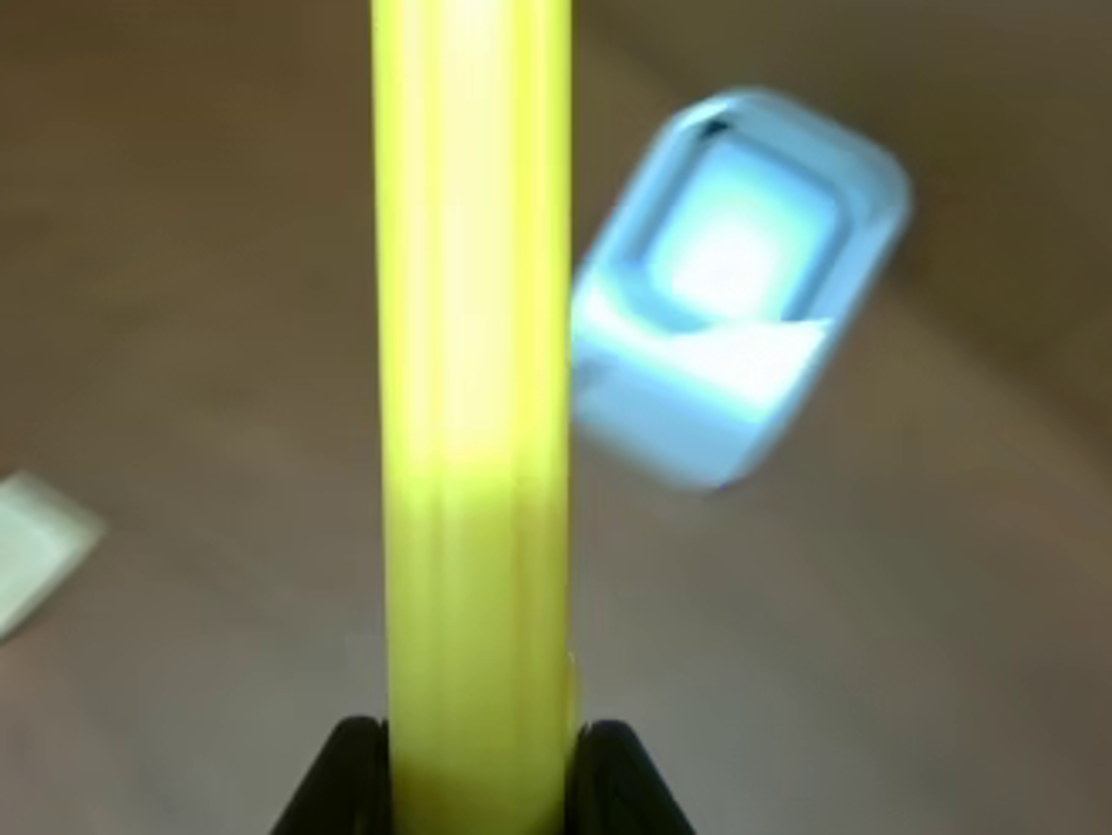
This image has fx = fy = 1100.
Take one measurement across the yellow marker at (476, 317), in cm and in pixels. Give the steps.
Physical size ≈ 1.2 cm
Edges: (381, 318), (567, 317)
Size in pixels = √((567 - 381)² + (318 - 317)²) = 186 px
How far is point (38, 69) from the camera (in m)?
0.502
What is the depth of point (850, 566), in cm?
43.7
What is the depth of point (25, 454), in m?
0.427
